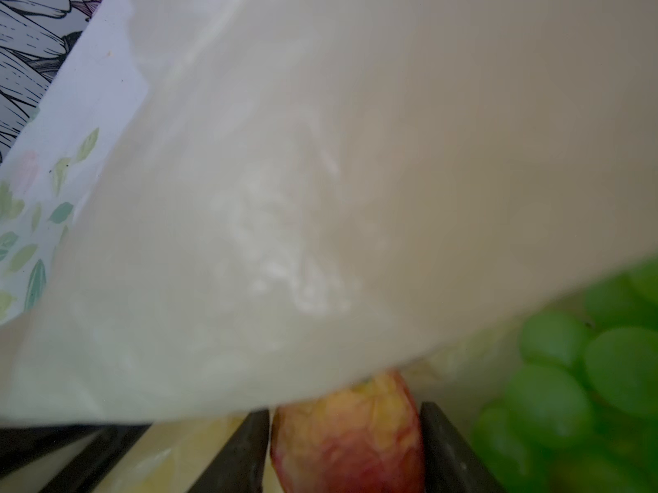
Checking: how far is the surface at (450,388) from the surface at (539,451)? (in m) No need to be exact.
about 0.04 metres
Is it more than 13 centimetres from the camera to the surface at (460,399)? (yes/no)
no
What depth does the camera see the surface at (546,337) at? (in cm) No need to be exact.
about 7 centimetres
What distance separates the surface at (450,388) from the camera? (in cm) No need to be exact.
about 10 centimetres
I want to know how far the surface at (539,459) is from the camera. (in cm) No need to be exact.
about 6 centimetres
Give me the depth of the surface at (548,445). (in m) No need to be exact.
about 0.06 metres
